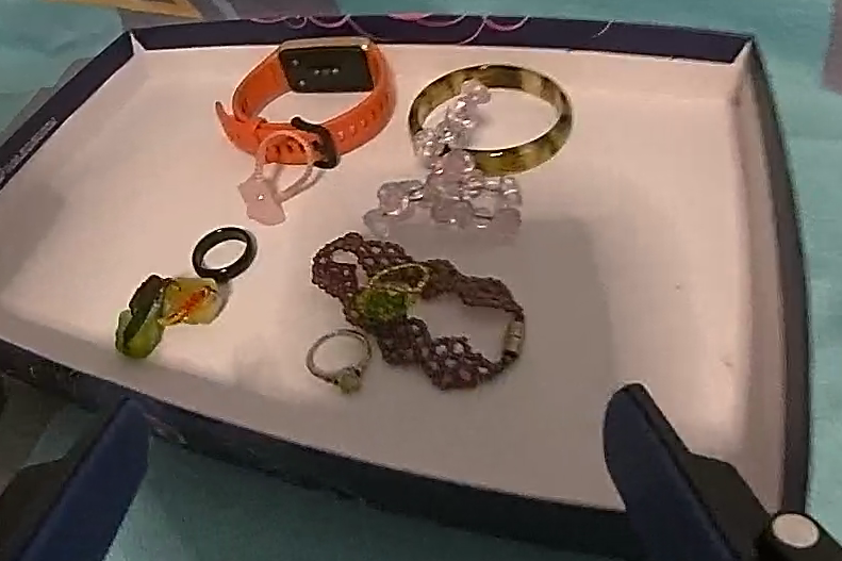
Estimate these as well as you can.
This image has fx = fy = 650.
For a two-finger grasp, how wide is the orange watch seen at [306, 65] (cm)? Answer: 6.8 cm
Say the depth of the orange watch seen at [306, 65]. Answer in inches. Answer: 10.7 in
